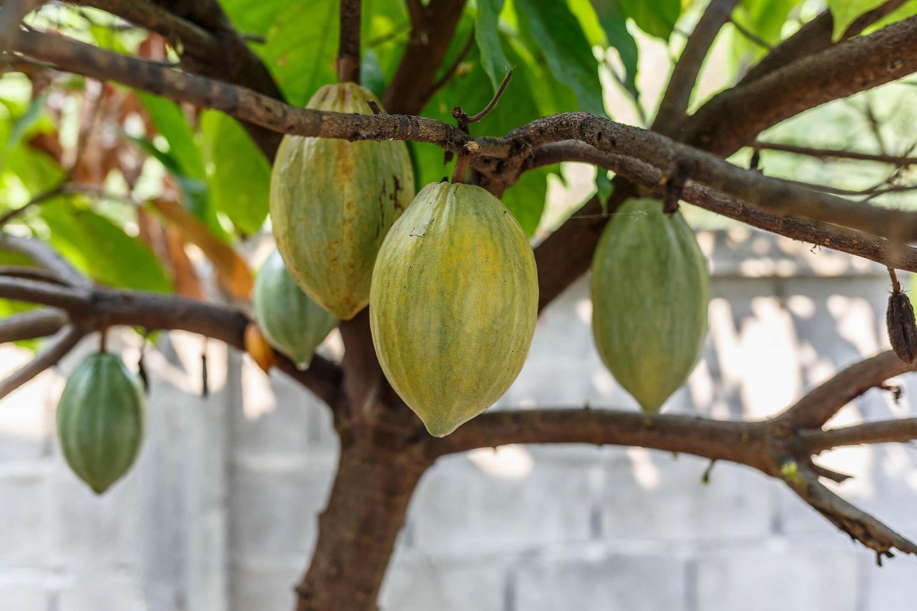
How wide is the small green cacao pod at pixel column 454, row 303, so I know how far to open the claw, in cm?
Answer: 11.0
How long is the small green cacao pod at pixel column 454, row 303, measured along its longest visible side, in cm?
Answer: 16.5
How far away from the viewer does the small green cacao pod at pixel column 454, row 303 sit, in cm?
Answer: 80.5
